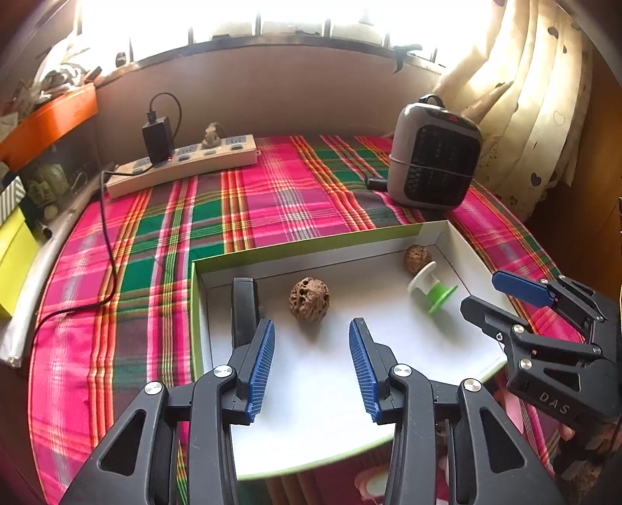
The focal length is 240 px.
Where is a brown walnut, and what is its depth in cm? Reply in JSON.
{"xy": [309, 298], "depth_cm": 15.7}
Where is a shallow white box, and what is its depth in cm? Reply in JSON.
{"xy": [459, 249], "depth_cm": 20.5}
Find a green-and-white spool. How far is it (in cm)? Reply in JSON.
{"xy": [432, 287], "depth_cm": 17.5}
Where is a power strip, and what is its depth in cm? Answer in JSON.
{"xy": [183, 165], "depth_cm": 29.3}
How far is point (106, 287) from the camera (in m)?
0.17
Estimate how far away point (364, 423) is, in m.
0.13
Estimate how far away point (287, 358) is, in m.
0.15
